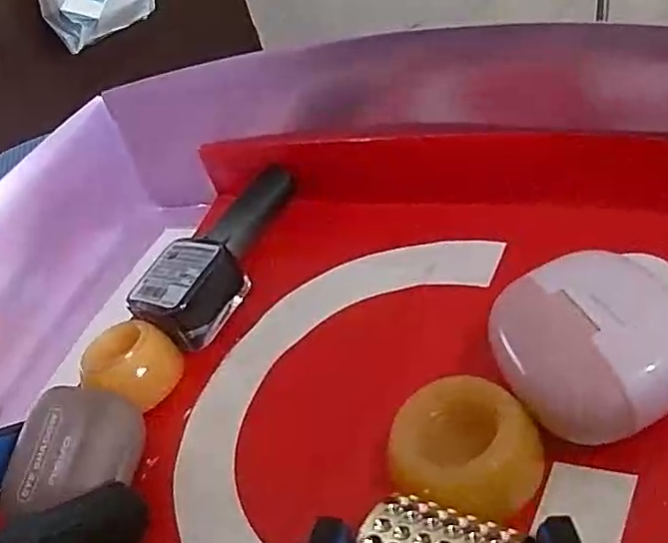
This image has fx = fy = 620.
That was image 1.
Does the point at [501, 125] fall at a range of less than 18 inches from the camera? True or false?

true

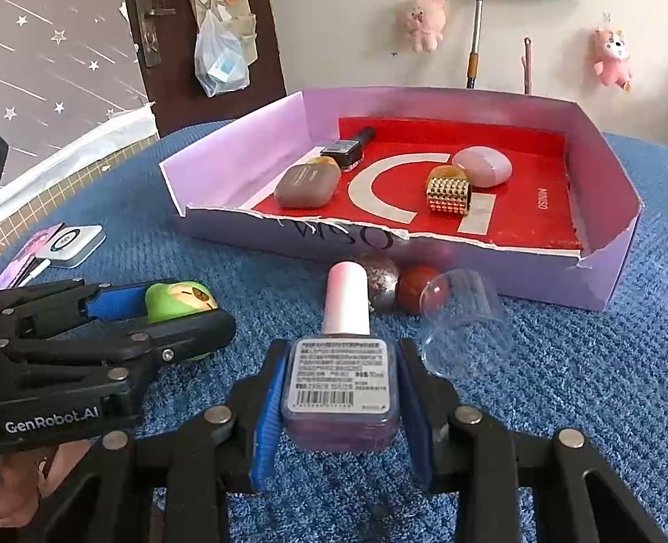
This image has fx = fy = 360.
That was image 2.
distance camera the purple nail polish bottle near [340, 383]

around 4.0 inches

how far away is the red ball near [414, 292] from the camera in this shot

around 6.8 inches

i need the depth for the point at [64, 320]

around 5.7 inches

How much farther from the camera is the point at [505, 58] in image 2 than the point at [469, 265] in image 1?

33.7 inches

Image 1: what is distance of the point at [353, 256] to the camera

around 8.4 inches

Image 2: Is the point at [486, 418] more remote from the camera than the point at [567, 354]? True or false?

false

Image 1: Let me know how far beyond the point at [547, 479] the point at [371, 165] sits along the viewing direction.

around 3.6 inches

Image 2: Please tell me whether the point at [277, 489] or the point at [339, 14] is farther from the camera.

the point at [339, 14]

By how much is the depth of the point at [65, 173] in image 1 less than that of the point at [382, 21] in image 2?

35.3 inches

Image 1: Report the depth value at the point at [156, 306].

around 7.9 inches

